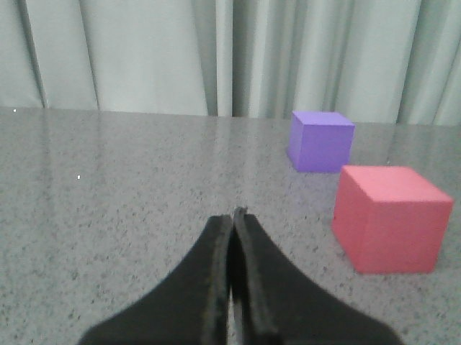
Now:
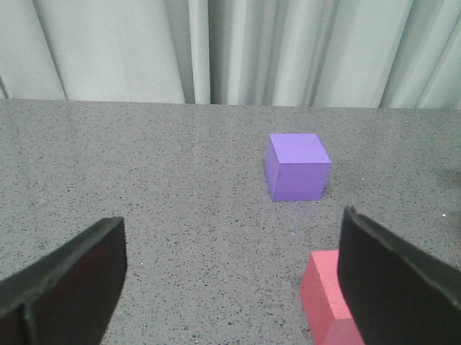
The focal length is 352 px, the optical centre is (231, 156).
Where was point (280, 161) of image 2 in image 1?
[304, 122]
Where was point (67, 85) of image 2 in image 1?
[100, 95]
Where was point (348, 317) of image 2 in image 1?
[388, 202]
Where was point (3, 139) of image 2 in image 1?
[37, 128]
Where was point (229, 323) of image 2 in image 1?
hidden
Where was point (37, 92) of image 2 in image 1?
[73, 101]
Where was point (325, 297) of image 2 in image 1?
[360, 193]
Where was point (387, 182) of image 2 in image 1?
[413, 165]
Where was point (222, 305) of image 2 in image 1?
hidden
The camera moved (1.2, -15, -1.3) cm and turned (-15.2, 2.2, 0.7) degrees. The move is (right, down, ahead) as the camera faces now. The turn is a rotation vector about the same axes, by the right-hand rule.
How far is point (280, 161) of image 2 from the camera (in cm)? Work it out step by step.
Match in image 1: (304, 122)
Lens distortion: small
Without the rotation = (304, 122) rotated by (15.2, -2.2, -0.7) degrees = (293, 23)
Parallax in y = 23 - 161 = -138 px
Pixels from centre = 23 - 156 = -133 px
Depth = (focal length * move down - pixels from centre * move ahead) / parallax = (352 * (-15) - (-133) * (-1.3)) / (-138) = (-5280 - 172.9) / (-138) = -5452.9 / (-138) = 39.5 cm
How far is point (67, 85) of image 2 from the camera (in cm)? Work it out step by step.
Match in image 1: (100, 95)
Lens distortion: small
Without the rotation = (100, 95) rotated by (15.2, -2.2, -0.7) degrees = (71, -8)
Parallax in y = -8 - 85 = -93 px
Pixels from centre = -8 - 156 = -164 px
Depth = (focal length * move down - pixels from centre * move ahead) / parallax = (352 * (-15) - (-164) * (-1.3)) / (-93) = (-5280 - 213.2) / (-93) = -5493.2 / (-93) = 59.1 cm
